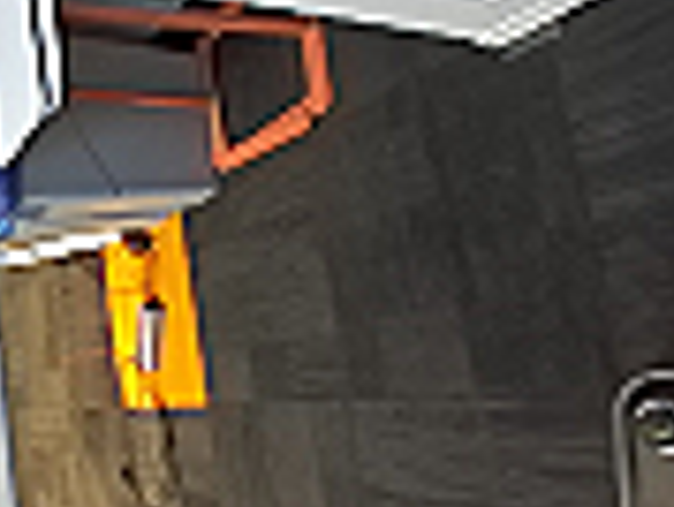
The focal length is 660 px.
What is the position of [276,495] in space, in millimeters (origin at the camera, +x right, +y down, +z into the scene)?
(-164, 653, 1790)

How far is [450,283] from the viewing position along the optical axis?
4.541 feet

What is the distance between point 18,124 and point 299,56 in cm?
65.8

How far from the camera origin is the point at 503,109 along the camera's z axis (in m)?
1.288

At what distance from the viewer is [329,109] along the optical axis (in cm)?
163.1

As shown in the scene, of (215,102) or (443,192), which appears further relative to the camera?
(215,102)

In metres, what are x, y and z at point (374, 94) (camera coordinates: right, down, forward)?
(0.080, -0.356, 1.523)

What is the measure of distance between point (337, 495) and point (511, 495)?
0.481m

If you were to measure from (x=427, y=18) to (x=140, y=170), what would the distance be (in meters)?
0.903

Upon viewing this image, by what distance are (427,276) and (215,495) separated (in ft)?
3.586

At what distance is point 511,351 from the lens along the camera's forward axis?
1.282m

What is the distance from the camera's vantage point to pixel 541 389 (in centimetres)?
123.1

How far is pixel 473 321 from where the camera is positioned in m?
1.343

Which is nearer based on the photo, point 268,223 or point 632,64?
point 632,64

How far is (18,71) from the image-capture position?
1.224 m

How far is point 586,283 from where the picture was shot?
1.181 meters

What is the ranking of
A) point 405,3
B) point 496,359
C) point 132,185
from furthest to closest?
point 132,185
point 496,359
point 405,3
